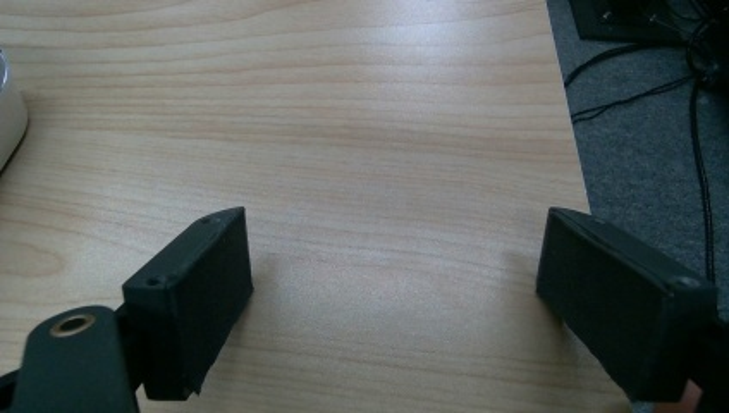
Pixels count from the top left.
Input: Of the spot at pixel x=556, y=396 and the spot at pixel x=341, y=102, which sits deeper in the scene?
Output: The spot at pixel x=341, y=102
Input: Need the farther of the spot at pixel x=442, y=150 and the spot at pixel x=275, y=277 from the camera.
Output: The spot at pixel x=442, y=150
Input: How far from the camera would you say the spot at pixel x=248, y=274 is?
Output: About 9.5 cm
